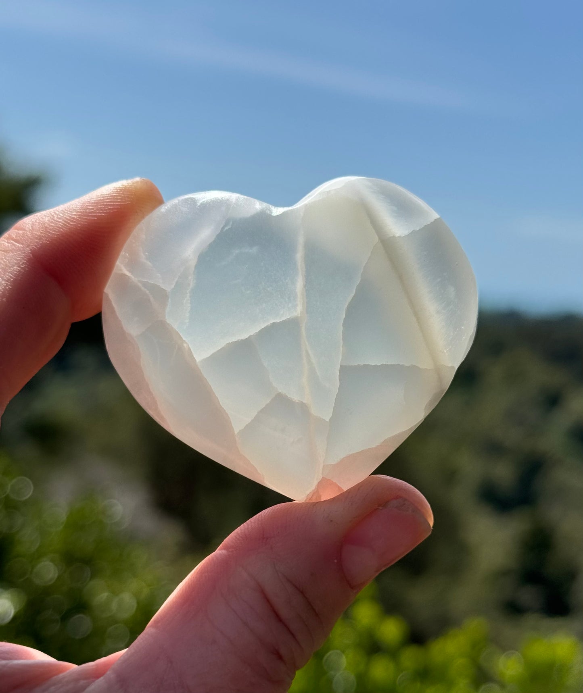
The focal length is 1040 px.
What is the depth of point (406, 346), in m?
0.18
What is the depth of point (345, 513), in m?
0.17
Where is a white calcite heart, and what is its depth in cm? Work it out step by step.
Pixel: (292, 326)
Opposite edges: (106, 338), (475, 318)
Span in the image = √((475 − 106)² + (338 − 318)²) = 370 px
True span ≈ 6.3 cm
Depth = focal length × true span / span in the image = 1040 × 6.3 / 370 = 17.7 cm
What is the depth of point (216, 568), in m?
0.18
